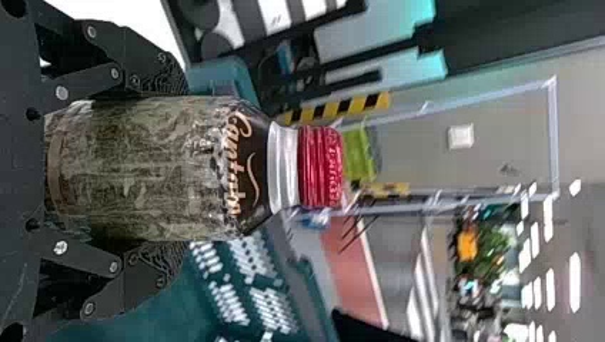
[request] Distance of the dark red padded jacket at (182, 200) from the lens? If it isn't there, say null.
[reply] null
[request] Let me know whether pixel (450, 141) is farther from the camera than 300 centimetres.
[reply] No.
[request] Tell which is farther away: pixel (384, 238) or the bottle at (164, 167). If it isn't there, say null.
[reply] Pixel (384, 238).
